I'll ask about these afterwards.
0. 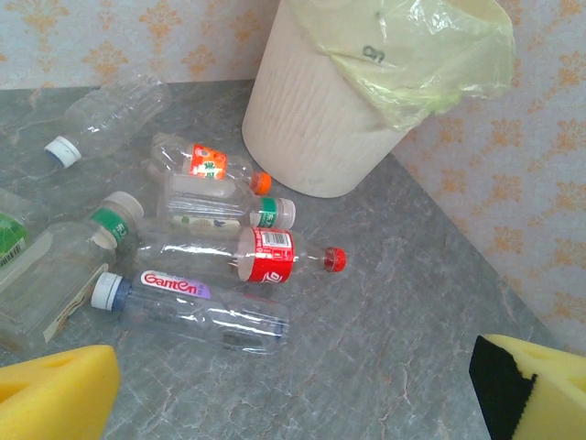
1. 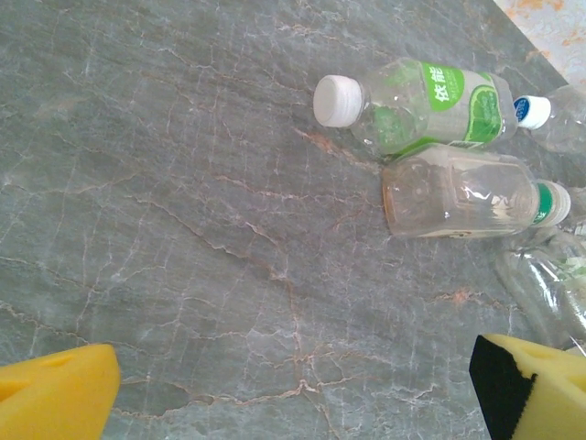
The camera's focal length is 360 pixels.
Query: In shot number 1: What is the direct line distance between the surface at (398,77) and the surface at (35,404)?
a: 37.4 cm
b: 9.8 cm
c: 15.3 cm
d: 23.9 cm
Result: d
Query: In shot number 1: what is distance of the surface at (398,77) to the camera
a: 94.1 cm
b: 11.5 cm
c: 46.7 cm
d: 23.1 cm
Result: d
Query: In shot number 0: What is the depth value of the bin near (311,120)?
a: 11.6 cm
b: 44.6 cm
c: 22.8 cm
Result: b
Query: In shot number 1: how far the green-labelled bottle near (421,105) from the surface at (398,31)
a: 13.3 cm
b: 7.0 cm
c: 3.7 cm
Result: a
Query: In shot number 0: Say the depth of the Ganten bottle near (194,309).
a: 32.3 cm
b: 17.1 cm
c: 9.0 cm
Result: a
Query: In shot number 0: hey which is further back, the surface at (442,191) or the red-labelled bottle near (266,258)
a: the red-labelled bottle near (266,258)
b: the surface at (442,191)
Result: b
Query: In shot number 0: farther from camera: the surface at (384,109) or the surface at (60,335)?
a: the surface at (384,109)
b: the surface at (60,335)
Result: a
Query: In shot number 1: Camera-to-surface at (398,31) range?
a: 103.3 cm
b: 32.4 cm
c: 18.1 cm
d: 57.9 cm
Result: b
